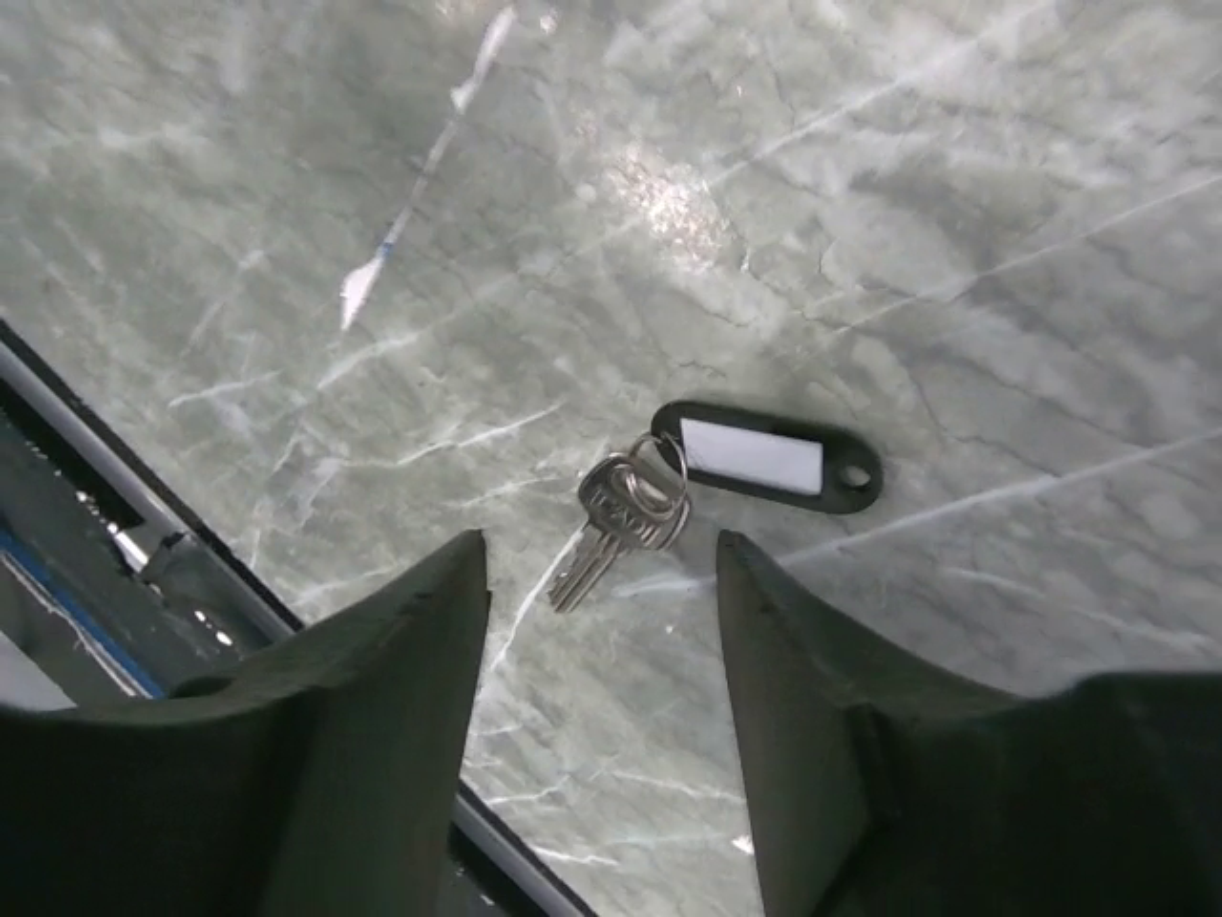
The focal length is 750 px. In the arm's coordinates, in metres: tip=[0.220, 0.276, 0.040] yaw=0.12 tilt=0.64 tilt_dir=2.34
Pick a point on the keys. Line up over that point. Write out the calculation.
Keys: at (615, 516)
Going straight down, the gripper lands at: (652, 495)
Gap right in the image ≈ -0.009 m
Gap up in the image ≈ -0.007 m
Image right, in the arm's axes = (cos(yaw), sin(yaw)) = (cos(0.12), sin(0.12)) = (0.993, 0.120)
Image up, in the arm's axes = (-sin(yaw), cos(yaw)) = (-0.120, 0.993)
Move = gap right × image right + gap up × image up = -0.009 × (0.993, 0.120) + (-0.007) × (-0.120, 0.993) = (-0.008, -0.008) m
New position = tip + move = (0.220, 0.276) + (-0.008, -0.008) = (0.212, 0.268) m
Distance to move = √((-0.008)² + (-0.008)²) = 0.011 m
Lined up to begin with (within 0.02 m)? 0.011 < 0.02, so yes
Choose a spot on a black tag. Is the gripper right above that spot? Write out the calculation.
Black tag: at (760, 455)
Going straight down, the gripper lands at: (652, 495)
Gap right in the image ≈ 0.024 m
Gap up in the image ≈ 0.014 m
Image right, in the arm's axes = (cos(yaw), sin(yaw)) = (cos(0.12), sin(0.12)) = (0.993, 0.120)
Image up, in the arm's axes = (-sin(yaw), cos(yaw)) = (-0.120, 0.993)
Move = gap right × image right + gap up × image up = 0.024 × (0.993, 0.120) + 0.014 × (-0.120, 0.993) = (0.022, 0.017) m
New position = tip + move = (0.220, 0.276) + (0.022, 0.017) = (0.242, 0.293) m
Distance to move = √(0.022² + 0.017²) = 0.028 m
Lined up (within 0.02 m)? 0.028 ≥ 0.02, so no
